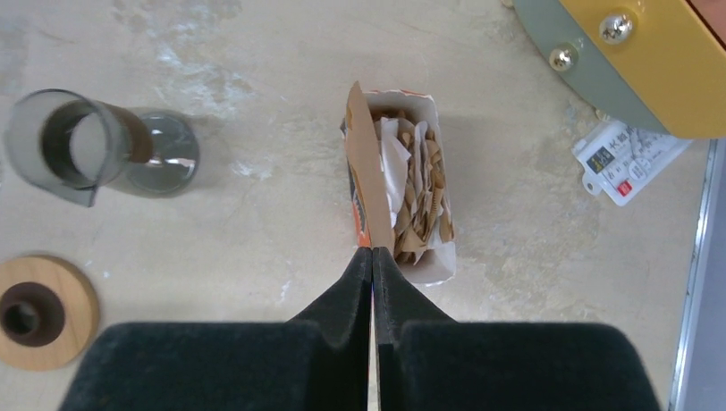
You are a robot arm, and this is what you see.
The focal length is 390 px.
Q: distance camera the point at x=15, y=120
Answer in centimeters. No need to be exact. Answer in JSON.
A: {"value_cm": 28}
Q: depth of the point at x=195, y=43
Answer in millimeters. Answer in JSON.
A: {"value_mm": 396}
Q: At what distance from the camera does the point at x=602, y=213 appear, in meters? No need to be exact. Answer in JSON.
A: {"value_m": 0.40}
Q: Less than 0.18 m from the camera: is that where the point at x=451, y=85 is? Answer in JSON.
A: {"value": false}
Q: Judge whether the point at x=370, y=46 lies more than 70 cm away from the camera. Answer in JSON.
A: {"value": false}
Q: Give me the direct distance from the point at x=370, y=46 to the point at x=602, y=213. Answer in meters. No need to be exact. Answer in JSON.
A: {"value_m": 0.30}
